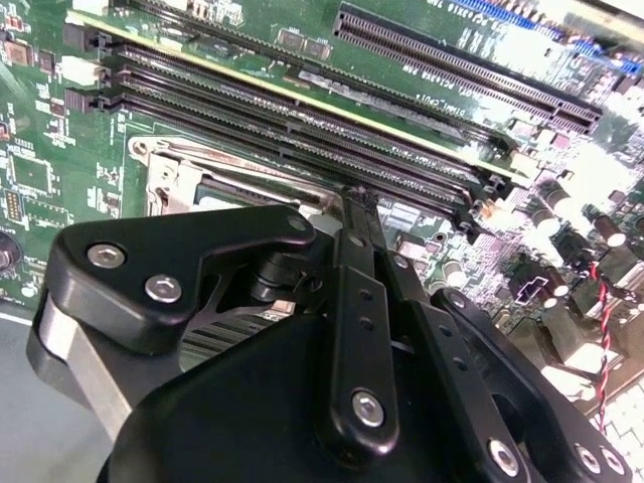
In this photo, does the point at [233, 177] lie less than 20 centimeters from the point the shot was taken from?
Yes
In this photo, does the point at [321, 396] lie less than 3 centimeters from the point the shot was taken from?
No
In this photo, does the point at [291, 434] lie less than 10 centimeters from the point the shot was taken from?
Yes
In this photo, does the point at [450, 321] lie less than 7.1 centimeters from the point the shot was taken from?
No
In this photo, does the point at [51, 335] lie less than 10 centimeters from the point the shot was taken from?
Yes
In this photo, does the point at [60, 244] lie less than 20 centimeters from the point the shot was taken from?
Yes
